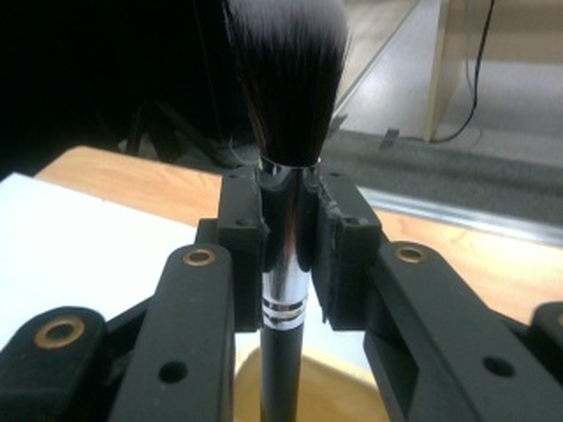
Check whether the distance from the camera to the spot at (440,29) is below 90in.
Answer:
Yep
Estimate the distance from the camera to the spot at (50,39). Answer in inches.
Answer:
43.6in
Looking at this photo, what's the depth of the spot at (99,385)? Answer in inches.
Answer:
2.3in
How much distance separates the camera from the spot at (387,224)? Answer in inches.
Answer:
15.1in
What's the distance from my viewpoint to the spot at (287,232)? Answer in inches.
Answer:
3.9in
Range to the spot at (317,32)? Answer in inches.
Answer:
3.1in
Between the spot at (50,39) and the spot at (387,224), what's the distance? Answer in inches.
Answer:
47.6in
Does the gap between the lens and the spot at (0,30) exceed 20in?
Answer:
Yep
